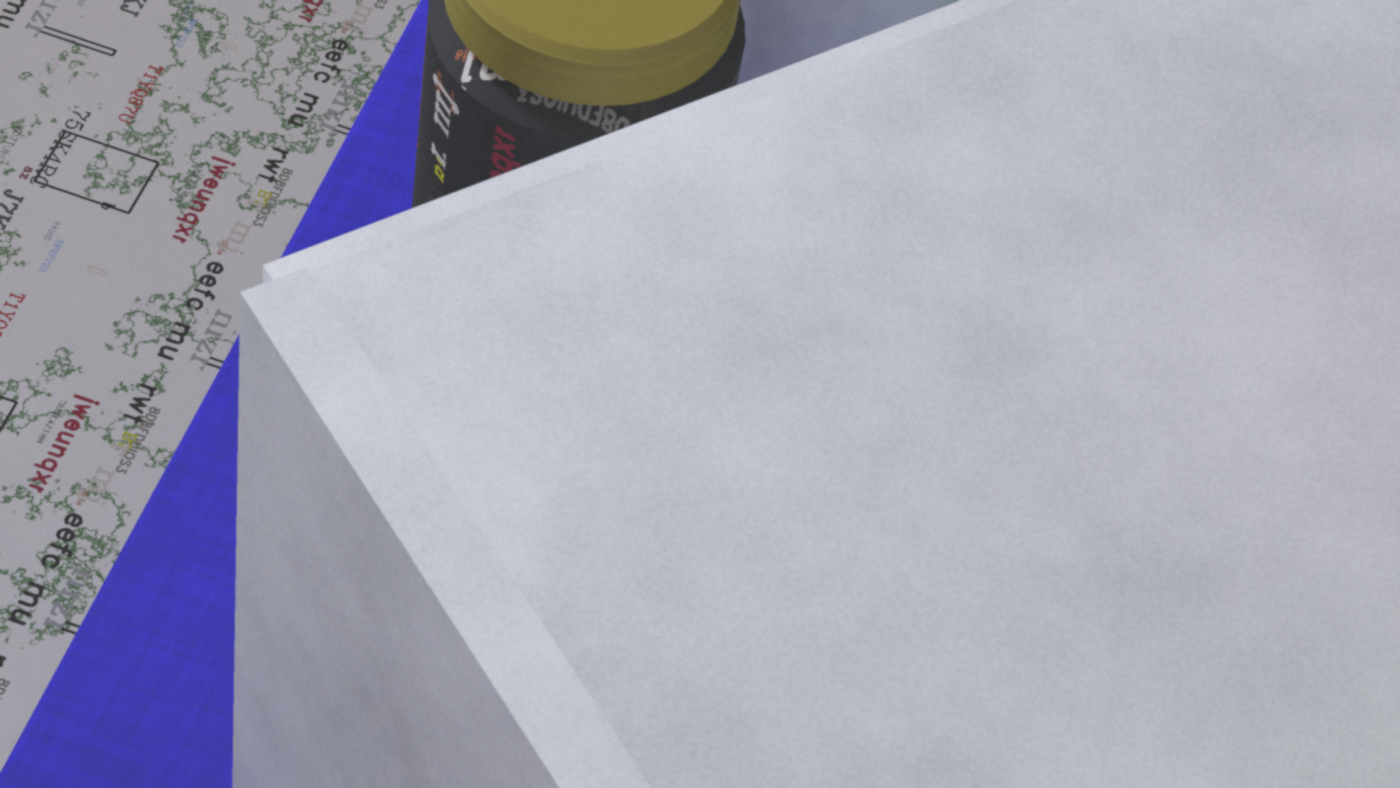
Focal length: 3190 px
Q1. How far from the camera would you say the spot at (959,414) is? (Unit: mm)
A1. Its depth is about 483 millimeters.

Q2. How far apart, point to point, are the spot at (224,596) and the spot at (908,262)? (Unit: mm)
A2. Roughly 215 millimeters.

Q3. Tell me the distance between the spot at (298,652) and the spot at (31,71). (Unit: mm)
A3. Just about 1347 millimeters.

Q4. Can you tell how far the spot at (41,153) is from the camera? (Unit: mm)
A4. 1780 millimeters from the camera.

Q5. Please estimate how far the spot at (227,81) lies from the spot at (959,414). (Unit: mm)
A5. Roughly 1392 millimeters.

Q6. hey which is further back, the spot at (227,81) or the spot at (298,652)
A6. The spot at (227,81) is the more distant one.

